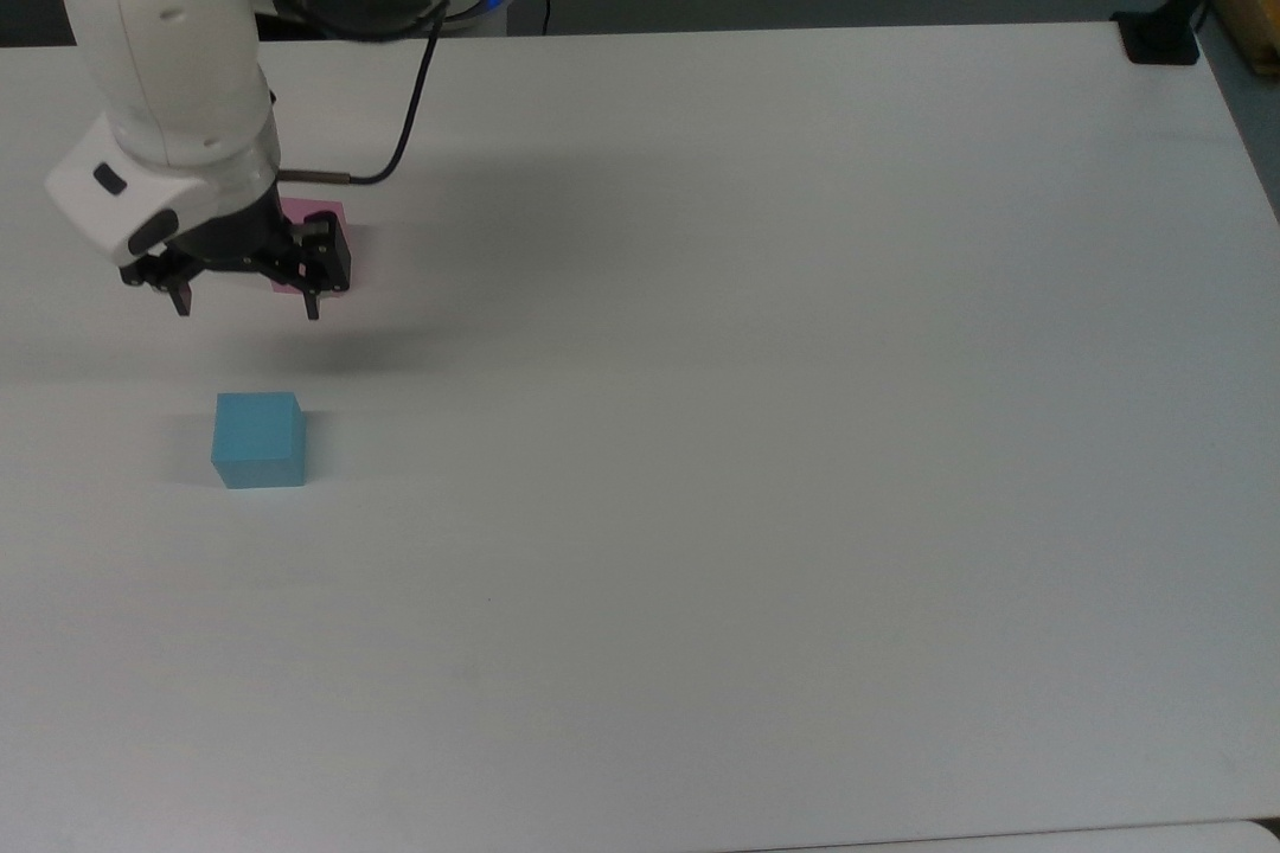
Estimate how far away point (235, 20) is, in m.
0.50
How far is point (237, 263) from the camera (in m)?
0.71
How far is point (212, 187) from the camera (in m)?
0.58
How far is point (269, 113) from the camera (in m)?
0.58
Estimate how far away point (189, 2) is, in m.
0.47
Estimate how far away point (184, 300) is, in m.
0.76
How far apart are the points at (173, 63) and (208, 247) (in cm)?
16.4
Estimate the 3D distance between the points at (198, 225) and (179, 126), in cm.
9.4
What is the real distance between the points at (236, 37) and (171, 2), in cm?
4.3
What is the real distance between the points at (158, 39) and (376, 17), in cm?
12.1
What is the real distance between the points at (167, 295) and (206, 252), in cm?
12.0
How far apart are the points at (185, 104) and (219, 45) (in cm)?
3.7
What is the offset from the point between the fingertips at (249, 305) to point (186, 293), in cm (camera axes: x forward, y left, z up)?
-1.5, 4.2, 0.7
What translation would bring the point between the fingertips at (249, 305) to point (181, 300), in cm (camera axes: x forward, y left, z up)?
-2.5, 4.2, 0.1
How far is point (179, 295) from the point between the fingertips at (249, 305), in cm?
5.2
